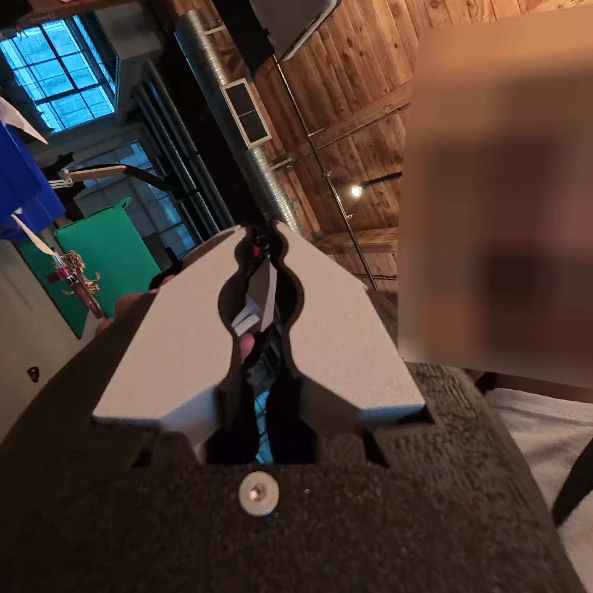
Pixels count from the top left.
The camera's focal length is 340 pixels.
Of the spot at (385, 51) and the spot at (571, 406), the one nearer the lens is the spot at (571, 406).
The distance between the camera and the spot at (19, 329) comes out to thirty-six centimetres.
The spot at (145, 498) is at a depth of five centimetres.
